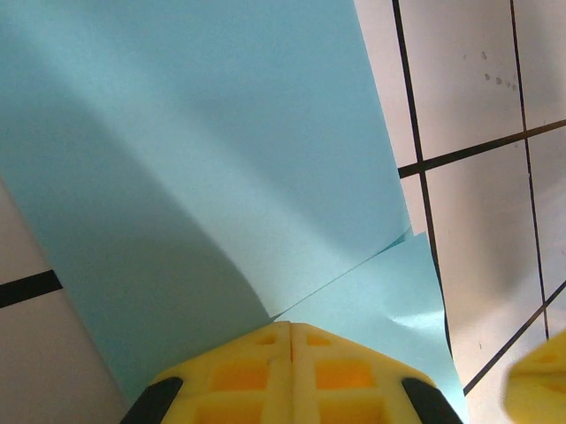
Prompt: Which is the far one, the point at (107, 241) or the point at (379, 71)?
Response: The point at (379, 71).

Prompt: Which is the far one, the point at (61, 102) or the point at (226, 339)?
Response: The point at (226, 339).

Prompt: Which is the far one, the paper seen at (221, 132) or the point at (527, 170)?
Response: The point at (527, 170).

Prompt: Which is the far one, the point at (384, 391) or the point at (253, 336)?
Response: The point at (253, 336).

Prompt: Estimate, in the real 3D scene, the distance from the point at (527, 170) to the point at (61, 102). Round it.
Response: 8 inches.

